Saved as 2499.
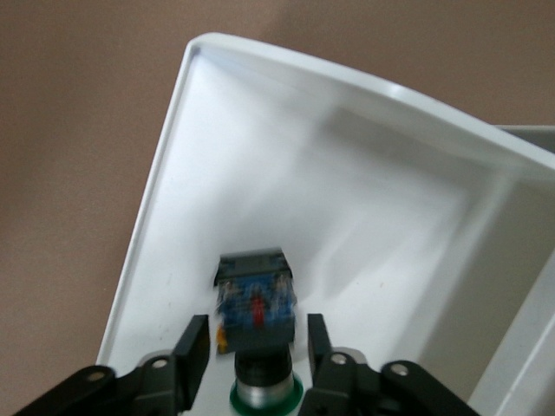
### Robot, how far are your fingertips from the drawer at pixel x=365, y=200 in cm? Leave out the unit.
10.3

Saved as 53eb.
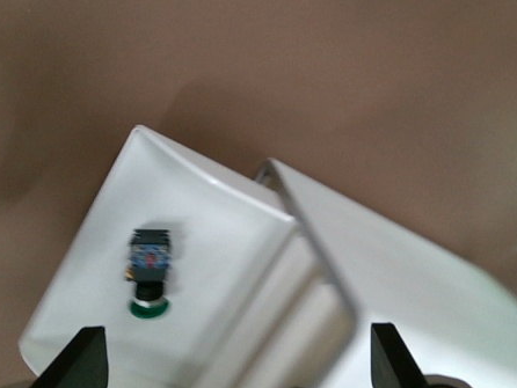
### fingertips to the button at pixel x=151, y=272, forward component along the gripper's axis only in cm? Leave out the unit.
27.6

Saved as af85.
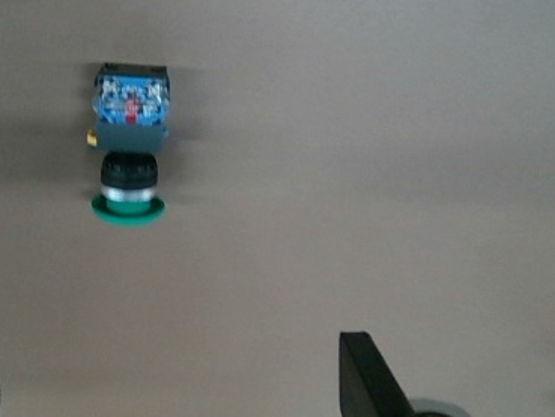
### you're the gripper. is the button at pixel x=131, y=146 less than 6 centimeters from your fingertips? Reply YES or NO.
NO

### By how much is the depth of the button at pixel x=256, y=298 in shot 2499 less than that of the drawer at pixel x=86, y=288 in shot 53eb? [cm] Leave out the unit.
31.2

